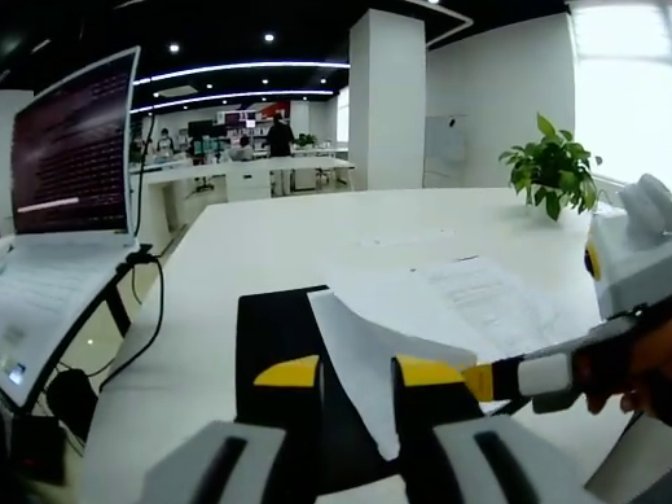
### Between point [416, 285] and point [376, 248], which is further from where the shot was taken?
Point [376, 248].

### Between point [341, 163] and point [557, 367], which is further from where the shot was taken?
Point [341, 163].

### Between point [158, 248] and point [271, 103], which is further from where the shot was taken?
Point [271, 103].

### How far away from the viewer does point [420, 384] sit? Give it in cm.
Around 8.9 cm.

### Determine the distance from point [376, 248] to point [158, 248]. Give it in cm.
Around 241.7 cm.

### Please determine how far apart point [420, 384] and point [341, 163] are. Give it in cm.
Around 265.6 cm.

